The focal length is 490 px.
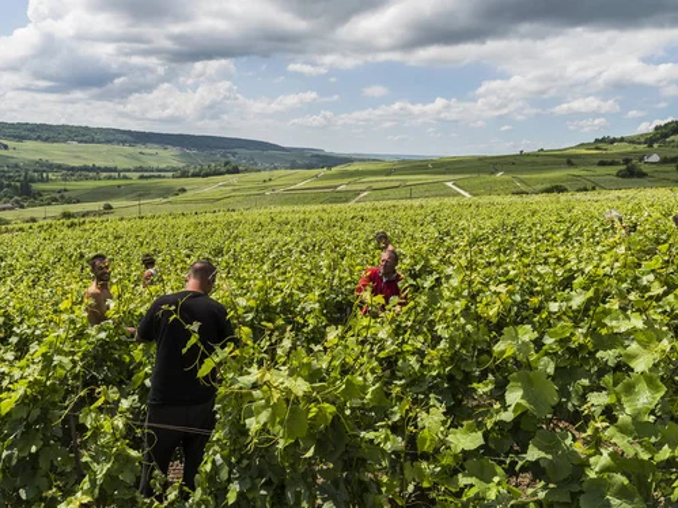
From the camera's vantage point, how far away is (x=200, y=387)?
3.99 metres

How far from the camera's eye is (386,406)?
312cm

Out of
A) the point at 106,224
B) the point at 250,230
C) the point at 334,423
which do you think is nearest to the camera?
the point at 334,423

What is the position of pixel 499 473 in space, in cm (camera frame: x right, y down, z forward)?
(76, 104, 231)

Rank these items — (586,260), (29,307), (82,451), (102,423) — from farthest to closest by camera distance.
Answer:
1. (29,307)
2. (586,260)
3. (82,451)
4. (102,423)

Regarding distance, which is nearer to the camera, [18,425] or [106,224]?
[18,425]

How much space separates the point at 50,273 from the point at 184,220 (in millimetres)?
21997

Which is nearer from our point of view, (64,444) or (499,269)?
(64,444)

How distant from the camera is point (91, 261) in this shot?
22.1 ft

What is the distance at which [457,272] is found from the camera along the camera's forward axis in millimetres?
5003

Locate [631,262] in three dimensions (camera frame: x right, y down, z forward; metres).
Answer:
(2.65, 0.08, 4.38)

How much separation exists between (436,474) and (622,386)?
104cm

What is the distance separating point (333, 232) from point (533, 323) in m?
16.9

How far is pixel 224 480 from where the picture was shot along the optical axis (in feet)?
9.07

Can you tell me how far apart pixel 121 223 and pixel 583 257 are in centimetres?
4056

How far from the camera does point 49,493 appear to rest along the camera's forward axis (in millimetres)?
3288

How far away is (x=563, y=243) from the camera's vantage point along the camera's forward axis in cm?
1021

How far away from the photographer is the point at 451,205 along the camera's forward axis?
39.4 metres

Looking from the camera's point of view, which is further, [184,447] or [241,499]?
[184,447]

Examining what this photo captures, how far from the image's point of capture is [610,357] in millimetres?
3038

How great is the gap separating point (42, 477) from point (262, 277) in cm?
467

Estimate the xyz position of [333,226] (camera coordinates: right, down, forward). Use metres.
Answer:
(-0.31, -1.65, 28.98)

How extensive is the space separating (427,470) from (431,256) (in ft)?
25.7
